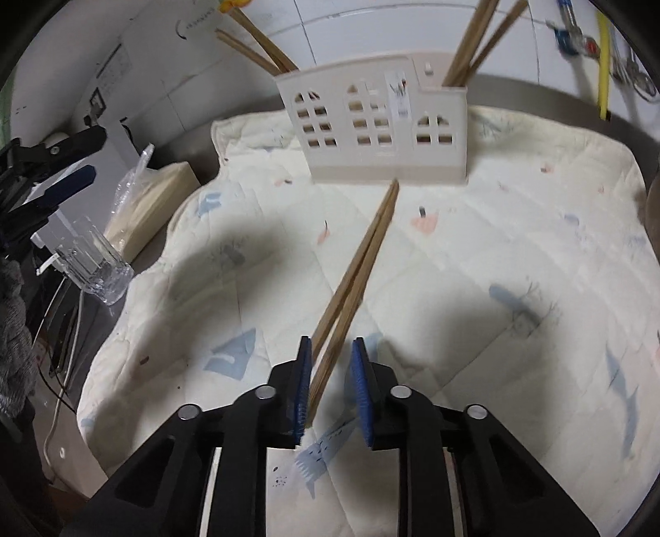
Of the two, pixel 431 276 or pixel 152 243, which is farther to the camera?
pixel 152 243

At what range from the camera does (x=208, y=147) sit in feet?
1.36

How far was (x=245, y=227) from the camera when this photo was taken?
27.4 centimetres

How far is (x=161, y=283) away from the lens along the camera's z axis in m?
0.25

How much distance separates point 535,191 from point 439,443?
287 millimetres

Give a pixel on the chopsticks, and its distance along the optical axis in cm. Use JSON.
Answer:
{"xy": [354, 281], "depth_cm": 18.2}

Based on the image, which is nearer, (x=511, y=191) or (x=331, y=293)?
(x=331, y=293)

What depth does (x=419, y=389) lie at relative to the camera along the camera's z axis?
0.12 metres

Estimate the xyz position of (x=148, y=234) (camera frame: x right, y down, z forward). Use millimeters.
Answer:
(-324, -82, 365)

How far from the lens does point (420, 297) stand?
0.16m

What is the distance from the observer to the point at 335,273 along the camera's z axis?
197 mm

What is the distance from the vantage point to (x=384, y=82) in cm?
17.1

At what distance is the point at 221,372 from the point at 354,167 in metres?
0.24

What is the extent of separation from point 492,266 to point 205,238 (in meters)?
0.31

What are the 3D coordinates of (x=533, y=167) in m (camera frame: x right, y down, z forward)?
(0.263, -0.146, 0.224)

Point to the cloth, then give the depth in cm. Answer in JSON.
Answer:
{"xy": [495, 256], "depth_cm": 16.6}

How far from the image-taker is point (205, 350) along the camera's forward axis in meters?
0.18

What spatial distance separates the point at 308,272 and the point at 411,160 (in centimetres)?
15.6

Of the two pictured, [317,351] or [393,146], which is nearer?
[317,351]
